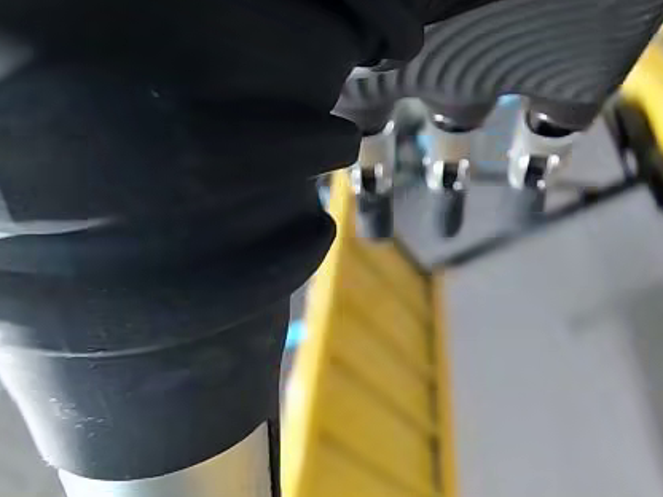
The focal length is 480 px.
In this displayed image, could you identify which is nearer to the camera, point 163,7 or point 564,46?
point 163,7

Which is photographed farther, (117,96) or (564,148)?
(564,148)

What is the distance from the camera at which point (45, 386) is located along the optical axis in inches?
2.68

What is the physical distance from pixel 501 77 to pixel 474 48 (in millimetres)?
11

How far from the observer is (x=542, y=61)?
84 millimetres

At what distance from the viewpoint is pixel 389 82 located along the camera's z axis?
9.0 cm

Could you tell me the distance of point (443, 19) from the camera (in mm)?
71

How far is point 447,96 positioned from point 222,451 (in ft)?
0.257

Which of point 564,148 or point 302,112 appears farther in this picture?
point 564,148

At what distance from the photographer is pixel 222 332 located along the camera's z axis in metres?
0.067

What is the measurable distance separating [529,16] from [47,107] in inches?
2.58

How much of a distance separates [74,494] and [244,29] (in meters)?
0.078

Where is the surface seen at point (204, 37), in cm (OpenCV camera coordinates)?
(-1.1, -1.9, 4.7)

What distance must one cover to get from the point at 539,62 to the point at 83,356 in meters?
0.084

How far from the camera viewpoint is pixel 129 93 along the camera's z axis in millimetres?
46

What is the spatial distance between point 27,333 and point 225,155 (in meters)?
0.031

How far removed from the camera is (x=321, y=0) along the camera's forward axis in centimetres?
5.3

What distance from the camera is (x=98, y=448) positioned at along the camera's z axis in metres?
0.073

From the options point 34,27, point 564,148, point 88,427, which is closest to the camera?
point 34,27

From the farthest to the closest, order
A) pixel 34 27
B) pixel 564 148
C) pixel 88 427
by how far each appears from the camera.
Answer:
pixel 564 148
pixel 88 427
pixel 34 27

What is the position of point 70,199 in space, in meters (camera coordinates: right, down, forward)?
(-0.025, -0.005, 0.050)

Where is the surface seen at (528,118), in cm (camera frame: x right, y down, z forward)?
(5.8, -3.8, 13.9)

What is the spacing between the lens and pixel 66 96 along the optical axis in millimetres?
44
